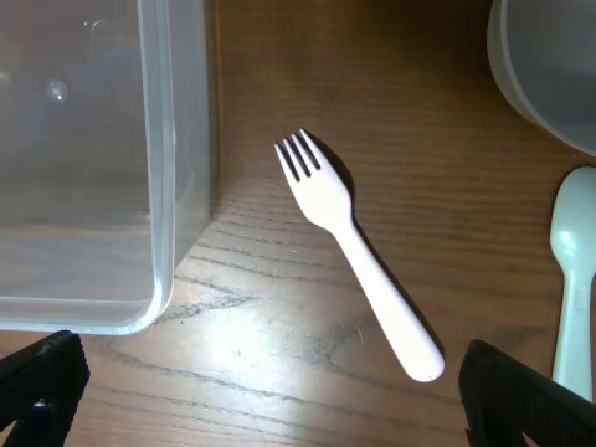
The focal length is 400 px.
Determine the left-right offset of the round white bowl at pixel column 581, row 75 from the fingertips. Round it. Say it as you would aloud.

fifteen centimetres to the right

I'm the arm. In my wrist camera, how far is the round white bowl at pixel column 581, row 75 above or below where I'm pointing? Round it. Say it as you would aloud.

six centimetres up

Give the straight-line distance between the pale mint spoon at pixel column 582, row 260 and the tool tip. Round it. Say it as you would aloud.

nineteen centimetres

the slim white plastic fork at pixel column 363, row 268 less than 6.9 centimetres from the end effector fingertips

no

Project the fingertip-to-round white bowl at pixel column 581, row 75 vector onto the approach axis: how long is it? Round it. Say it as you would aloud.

thirteen centimetres

